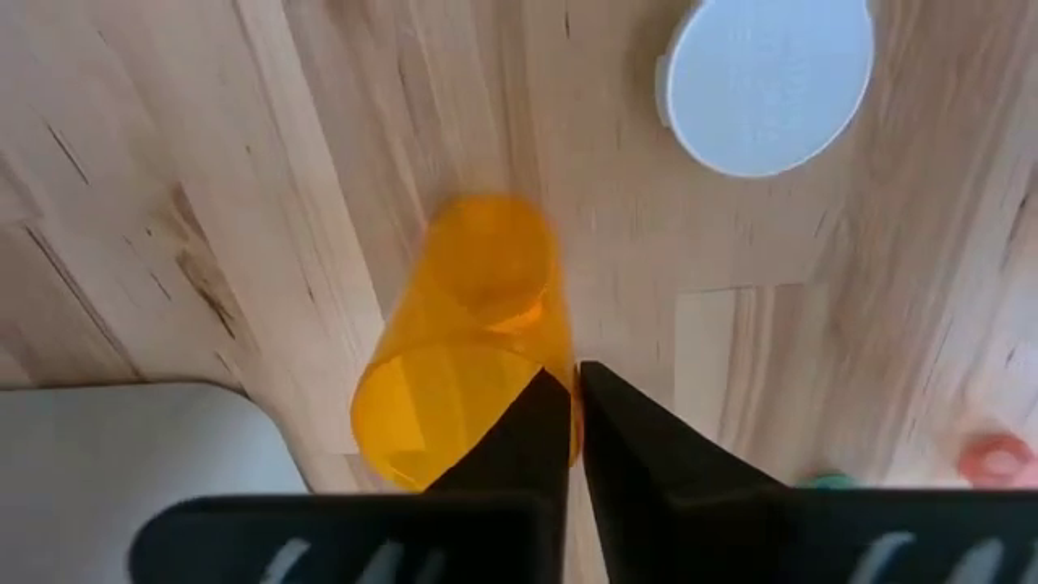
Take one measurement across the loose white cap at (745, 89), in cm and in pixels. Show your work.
Real span ≈ 4.7 cm
Endpoints: (659, 89), (866, 89)
Span in pixels = 866 − 659 = 207 px
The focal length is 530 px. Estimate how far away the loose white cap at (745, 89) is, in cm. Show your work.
Distance from the camera = focal length × real span / span in pixels = 530 × 4.7 / 207 = 12.0 cm
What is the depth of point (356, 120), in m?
0.131
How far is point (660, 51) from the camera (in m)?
0.121
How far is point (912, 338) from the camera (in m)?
0.157
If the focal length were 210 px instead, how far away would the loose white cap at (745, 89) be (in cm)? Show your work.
Distance from the camera = focal length × real span / span in pixels = 210 × 4.7 / 207 = 4.8 cm
